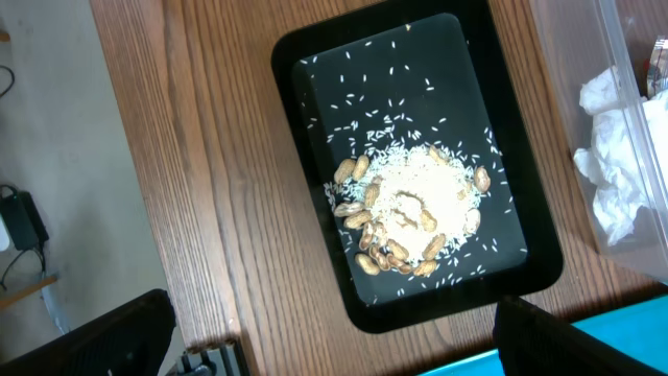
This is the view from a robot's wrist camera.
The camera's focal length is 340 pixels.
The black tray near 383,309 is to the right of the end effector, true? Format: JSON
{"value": true}
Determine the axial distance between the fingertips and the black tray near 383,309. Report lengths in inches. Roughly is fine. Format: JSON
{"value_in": 7}
